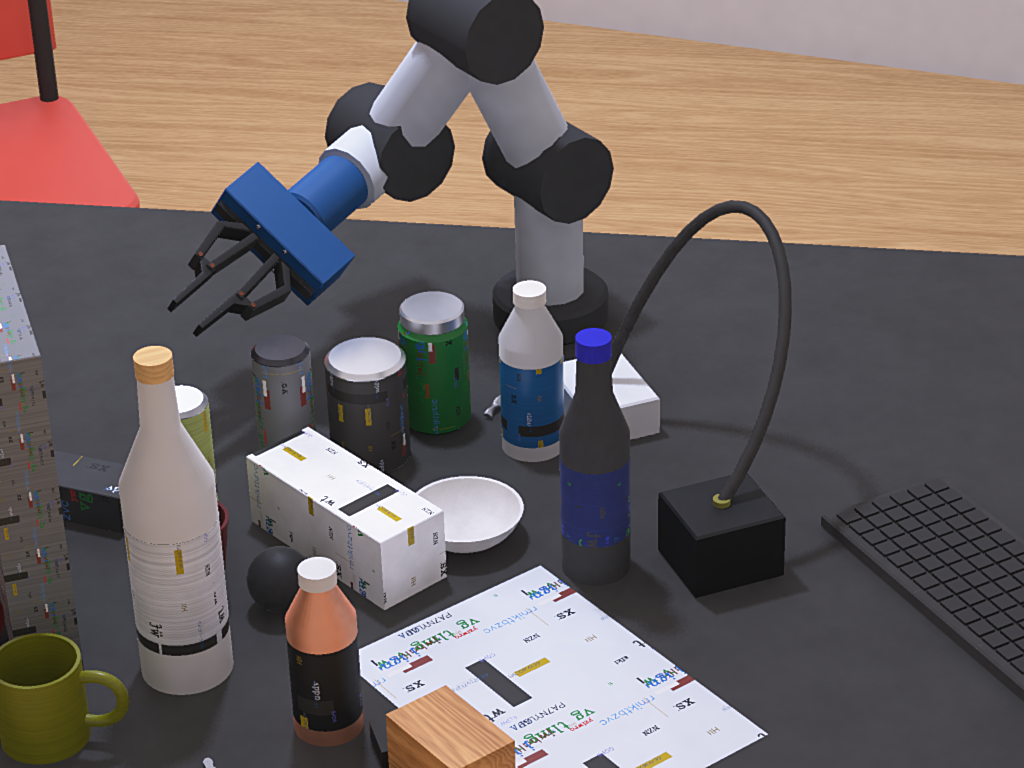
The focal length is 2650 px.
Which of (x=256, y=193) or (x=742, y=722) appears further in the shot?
(x=256, y=193)

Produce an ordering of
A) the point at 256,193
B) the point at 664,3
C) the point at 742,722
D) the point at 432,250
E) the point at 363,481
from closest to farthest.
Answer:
the point at 742,722 < the point at 363,481 < the point at 256,193 < the point at 432,250 < the point at 664,3

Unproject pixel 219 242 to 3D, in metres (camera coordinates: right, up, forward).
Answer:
(-0.313, 0.151, 2.834)

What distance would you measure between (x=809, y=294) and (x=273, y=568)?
0.73 m

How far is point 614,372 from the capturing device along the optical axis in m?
2.51

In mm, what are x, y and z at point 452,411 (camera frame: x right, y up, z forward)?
(-56, -26, 2481)

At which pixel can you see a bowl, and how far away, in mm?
(474, 511), 2376 mm

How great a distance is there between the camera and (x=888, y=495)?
93.19 inches

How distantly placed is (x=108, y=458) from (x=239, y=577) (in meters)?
0.24

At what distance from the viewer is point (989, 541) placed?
2.30m

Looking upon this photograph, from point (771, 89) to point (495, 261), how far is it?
2.34 metres

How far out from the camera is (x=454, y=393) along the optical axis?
2473 millimetres

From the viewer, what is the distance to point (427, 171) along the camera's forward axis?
256.8cm

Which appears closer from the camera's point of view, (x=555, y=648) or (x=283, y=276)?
(x=555, y=648)

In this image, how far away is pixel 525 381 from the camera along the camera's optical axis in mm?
2409

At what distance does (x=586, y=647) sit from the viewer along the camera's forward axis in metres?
2.21

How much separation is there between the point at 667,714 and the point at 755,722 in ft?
0.23

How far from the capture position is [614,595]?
7.457ft
